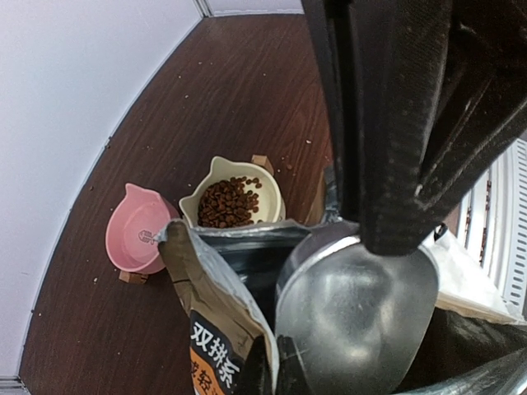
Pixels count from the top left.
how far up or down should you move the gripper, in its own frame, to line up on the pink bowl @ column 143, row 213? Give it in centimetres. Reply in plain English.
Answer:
The up/down offset of the pink bowl @ column 143, row 213 from the tool axis, in the gripper's own frame, is 9.7 cm down.
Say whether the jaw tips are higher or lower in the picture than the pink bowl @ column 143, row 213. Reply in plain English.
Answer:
The jaw tips are lower in the picture.
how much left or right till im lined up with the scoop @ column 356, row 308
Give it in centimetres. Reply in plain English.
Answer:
Centering the tool tip on the scoop @ column 356, row 308 calls for a sideways translation of 2.7 cm to the right.
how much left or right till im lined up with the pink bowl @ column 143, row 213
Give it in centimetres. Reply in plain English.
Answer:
Centering the tool tip on the pink bowl @ column 143, row 213 calls for a sideways translation of 21.0 cm to the left.
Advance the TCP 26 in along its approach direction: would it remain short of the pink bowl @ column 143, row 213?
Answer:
no
